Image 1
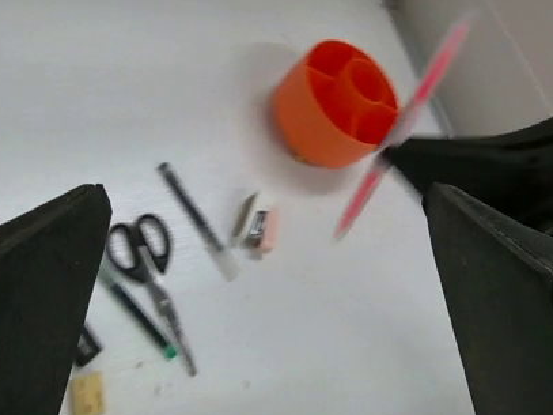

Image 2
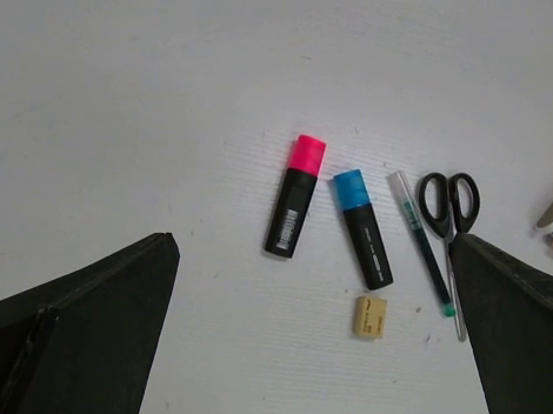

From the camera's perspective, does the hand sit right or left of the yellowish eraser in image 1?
Right
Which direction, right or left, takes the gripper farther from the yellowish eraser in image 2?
Left
